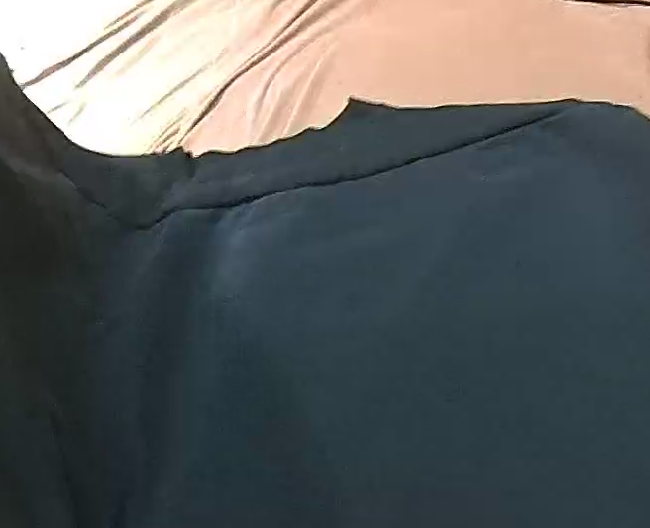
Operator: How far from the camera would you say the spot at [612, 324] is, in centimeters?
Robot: 26.2 cm
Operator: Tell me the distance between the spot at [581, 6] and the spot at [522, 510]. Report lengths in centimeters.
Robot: 50.6 cm
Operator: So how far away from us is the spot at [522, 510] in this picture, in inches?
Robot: 8.8 in
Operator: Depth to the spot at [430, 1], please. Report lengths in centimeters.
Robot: 58.3 cm
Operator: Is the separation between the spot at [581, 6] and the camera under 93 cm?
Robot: Yes
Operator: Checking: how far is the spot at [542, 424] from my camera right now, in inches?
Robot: 9.5 in
